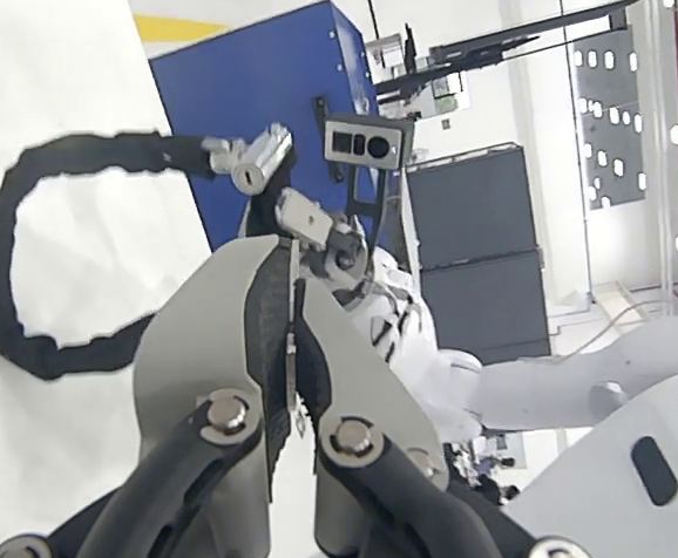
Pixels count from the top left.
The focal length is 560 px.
Operator: In terms of depth, which comes first from the camera: the spot at pixel x=596, y=251 or the spot at pixel x=74, y=19?
Robot: spot at pixel x=74, y=19
Operator: From where this photo was taken, how far away is the spot at pixel x=652, y=537 in centimeters? Just the number.
Robot: 38.6
Operator: What's the camera depth reading for the spot at pixel x=238, y=103 in centimeters? Just the number.
Robot: 89.2
Operator: Tell me the distance from the camera to the spot at pixel x=107, y=157. I need it in centimeters. Just the number.
Robot: 30.4
Operator: Estimate how far from the lens the spot at pixel x=75, y=442 is. I need it in centimeters. Just the number.
Robot: 41.2
Operator: For the log: distance between the spot at pixel x=596, y=251 and the spot at pixel x=652, y=537 in centimeters? Just the number.
Robot: 717.3
Operator: Camera-to-spot at pixel x=344, y=144 range in centimeters? Just the number.
Robot: 44.0
